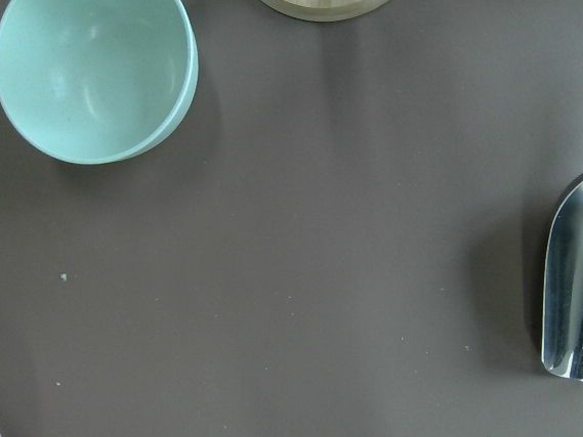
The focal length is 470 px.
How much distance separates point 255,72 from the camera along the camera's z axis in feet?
1.112

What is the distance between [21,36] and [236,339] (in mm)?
249

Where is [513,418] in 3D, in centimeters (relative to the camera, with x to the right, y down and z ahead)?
(14.9, 13.4, 31.2)

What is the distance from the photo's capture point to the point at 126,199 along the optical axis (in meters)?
0.355

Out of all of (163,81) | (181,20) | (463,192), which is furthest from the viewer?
(163,81)

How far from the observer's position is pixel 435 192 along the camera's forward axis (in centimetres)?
31.9

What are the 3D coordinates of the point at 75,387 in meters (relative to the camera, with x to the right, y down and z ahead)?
(-0.163, 0.128, 0.362)

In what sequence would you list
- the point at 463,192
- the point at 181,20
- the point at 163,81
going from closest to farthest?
the point at 181,20, the point at 463,192, the point at 163,81

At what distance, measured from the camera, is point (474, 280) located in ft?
1.034

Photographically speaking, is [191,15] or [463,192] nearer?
[463,192]

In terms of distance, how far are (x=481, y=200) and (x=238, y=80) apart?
7.41 inches

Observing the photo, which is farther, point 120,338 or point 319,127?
point 120,338

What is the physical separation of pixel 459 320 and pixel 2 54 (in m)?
0.346

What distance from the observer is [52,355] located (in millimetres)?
365

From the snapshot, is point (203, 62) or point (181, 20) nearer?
point (181, 20)

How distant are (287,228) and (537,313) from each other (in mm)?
177

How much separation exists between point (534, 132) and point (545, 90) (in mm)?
28

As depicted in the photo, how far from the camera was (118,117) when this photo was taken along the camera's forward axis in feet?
1.129

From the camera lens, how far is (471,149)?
1.034 ft

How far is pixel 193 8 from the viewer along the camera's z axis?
0.346 m

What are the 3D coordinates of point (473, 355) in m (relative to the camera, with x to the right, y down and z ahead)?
(0.123, 0.093, 0.316)

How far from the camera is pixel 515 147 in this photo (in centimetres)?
31.1

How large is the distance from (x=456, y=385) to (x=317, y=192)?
16.2 centimetres
